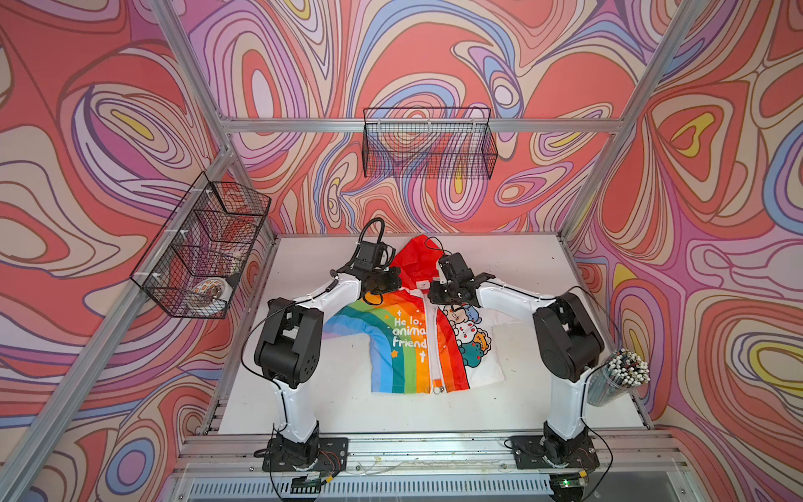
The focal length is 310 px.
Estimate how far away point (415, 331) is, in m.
0.954
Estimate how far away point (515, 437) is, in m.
0.773
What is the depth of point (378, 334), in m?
0.936
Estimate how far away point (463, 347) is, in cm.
92.7
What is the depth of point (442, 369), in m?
0.880
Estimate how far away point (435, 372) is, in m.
0.883
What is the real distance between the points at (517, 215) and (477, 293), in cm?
63.0
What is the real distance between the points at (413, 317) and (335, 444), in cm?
41.0
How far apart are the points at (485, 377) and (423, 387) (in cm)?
17.9
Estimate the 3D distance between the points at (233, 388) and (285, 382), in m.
0.448
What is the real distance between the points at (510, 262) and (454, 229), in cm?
26.1
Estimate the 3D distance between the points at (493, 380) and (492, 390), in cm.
2.6
